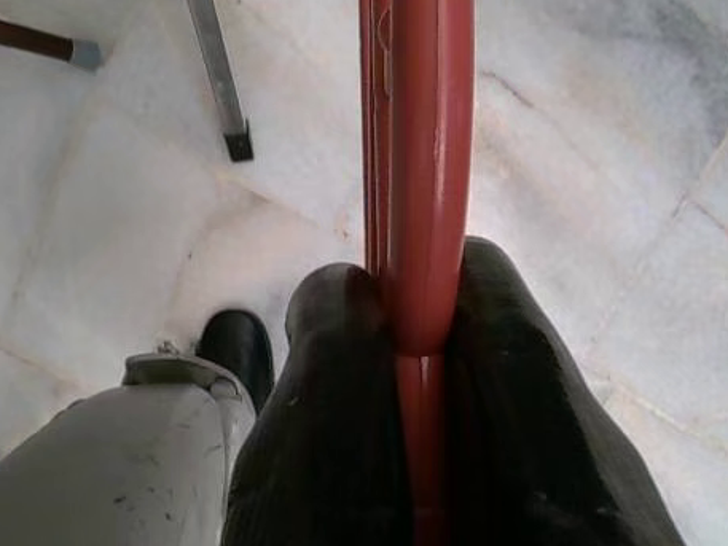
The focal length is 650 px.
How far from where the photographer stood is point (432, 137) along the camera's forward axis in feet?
0.225

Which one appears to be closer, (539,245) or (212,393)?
(212,393)

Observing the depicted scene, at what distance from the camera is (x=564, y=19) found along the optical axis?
652 mm

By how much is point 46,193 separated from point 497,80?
0.455 metres

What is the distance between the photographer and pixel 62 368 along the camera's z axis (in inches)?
24.12

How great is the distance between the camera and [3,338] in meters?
0.608

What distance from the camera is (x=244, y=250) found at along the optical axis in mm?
624

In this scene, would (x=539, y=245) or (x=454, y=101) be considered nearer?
(x=454, y=101)

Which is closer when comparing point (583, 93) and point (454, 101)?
point (454, 101)

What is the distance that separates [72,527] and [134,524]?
15mm

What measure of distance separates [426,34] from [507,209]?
1.968ft

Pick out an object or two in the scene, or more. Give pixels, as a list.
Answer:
- red hanger (414, 115)

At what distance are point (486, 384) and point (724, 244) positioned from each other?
69.8 cm

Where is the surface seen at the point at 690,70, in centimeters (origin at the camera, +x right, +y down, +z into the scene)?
(31.9, -19.9, 66.4)

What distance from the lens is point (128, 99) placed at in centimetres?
61.4

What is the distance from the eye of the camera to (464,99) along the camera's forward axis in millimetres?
70

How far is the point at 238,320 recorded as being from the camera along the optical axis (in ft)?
2.014

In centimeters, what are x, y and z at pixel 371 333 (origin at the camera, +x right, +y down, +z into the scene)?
(0.1, 0.7, 7.1)
